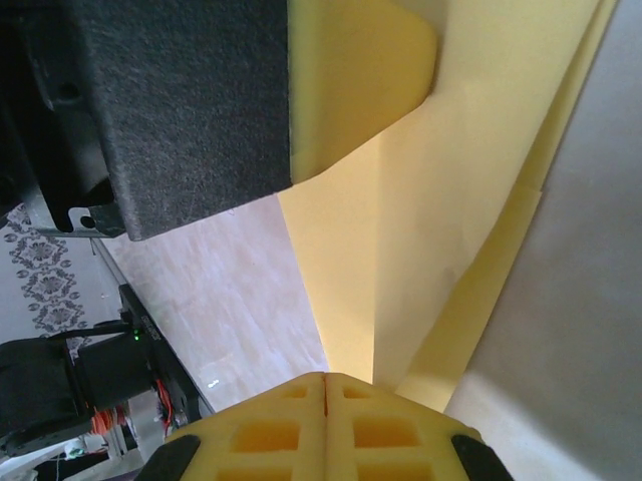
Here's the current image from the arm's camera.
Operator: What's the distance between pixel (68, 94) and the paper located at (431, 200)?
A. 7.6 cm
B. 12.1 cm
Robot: A
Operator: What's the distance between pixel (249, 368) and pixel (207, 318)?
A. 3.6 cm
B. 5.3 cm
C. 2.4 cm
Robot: B
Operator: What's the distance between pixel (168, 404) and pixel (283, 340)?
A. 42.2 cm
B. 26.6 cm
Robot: B
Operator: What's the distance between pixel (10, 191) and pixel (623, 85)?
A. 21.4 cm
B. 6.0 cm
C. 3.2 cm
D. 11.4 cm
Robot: D
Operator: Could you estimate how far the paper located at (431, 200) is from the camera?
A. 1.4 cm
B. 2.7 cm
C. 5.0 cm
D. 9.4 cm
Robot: D
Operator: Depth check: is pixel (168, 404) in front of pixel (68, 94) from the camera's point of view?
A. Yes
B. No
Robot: B
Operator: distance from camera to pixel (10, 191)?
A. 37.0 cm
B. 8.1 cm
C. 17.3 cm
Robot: B
